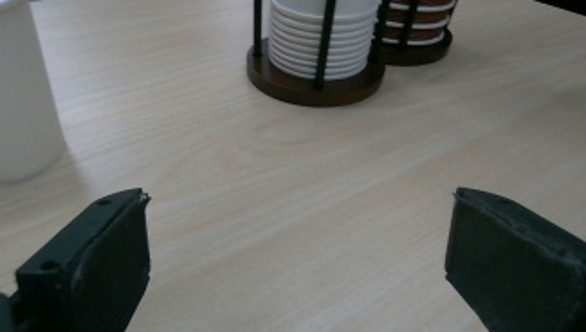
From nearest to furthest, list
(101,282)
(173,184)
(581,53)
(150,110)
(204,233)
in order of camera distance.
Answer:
(101,282)
(204,233)
(173,184)
(150,110)
(581,53)

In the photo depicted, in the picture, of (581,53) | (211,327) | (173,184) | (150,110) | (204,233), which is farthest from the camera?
(581,53)

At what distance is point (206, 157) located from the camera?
22.2cm

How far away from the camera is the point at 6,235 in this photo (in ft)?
0.551

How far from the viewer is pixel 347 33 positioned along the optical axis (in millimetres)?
259

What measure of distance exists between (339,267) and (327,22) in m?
0.148

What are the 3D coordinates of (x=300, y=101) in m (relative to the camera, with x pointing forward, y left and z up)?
(0.270, -0.004, 0.044)

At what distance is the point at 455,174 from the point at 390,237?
0.068 m

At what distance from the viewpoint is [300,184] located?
0.210 meters

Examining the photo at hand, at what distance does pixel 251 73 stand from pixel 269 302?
0.183 meters

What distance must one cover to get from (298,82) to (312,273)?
0.488 feet

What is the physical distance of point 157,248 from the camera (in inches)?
6.71

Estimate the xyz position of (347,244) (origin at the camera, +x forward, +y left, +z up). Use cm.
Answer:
(18.1, -2.5, -3.6)

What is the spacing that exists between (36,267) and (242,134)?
0.186 metres

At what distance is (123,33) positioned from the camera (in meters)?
0.351

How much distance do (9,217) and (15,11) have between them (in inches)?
3.71

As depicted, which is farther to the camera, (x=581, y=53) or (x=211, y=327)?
(x=581, y=53)

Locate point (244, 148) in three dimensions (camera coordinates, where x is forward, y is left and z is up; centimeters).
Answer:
(23.1, 2.9, 1.0)

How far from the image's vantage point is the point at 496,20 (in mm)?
432

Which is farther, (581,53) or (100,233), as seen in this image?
(581,53)

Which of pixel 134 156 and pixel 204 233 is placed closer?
pixel 204 233

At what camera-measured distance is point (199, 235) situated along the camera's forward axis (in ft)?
0.583

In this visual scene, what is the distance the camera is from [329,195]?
0.675 ft
